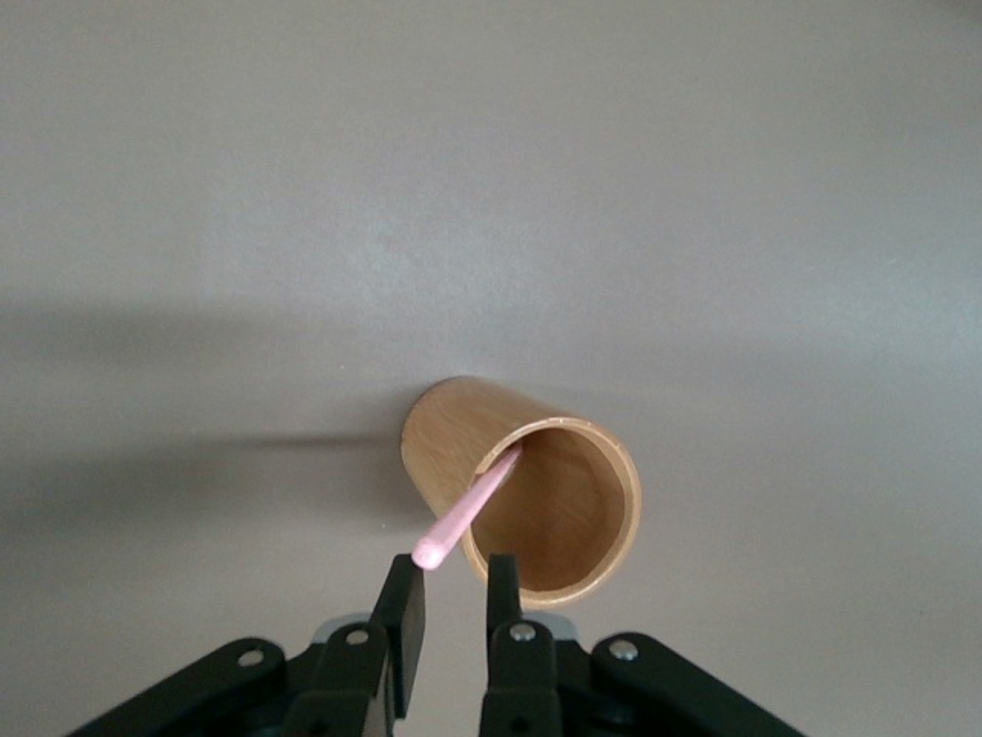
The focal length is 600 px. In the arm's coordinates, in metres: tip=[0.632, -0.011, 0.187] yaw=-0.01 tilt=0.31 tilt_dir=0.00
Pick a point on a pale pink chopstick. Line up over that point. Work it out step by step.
Pale pink chopstick: at (434, 545)
Spot straight below the gripper: (374, 441)
Error right in the image ≈ -0.007 m (measured in the arm's xy plane; from this camera angle, the point appears right of the landing spot)
Error up in the image ≈ 0.016 m (measured in the arm's xy plane; from this camera angle, the point appears below the landing spot)
Image right, in the arm's axes = (cos(yaw), sin(yaw)) = (cos(-0.01), sin(-0.01)) = (1.000, -0.010)
Image up, in the arm's axes = (-sin(yaw), cos(yaw)) = (0.010, 1.000)
Move = error right × image right + error up × image up = -0.007 × (1.000, -0.010) + 0.016 × (0.010, 1.000) = (-0.007, 0.016) m
New position = tip + move = (0.632, -0.011) + (-0.007, 0.016) = (0.625, 0.005) m
Distance to move = √((-0.007)² + 0.016²) = 0.017 m
Already lined up (within 0.02 m)? 0.017 < 0.02, so yes
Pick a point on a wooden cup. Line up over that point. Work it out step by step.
Wooden cup: at (563, 513)
Spot straight below the gripper: (374, 441)
Error right in the image ≈ 0.081 m
Error up in the image ≈ -0.024 m
Image right, in the arm's axes = (cos(yaw), sin(yaw)) = (cos(-0.01), sin(-0.01)) = (1.000, -0.010)
Image up, in the arm's axes = (-sin(yaw), cos(yaw)) = (0.010, 1.000)
Move = error right × image right + error up × image up = 0.081 × (1.000, -0.010) + (-0.024) × (0.010, 1.000) = (0.081, -0.025) m
New position = tip + move = (0.632, -0.011) + (0.081, -0.025) = (0.713, -0.036) m
Distance to move = √(0.081² + (-0.025)²) = 0.085 m
Already lined up (within 0.02 m)? 0.085 ≥ 0.02, so no
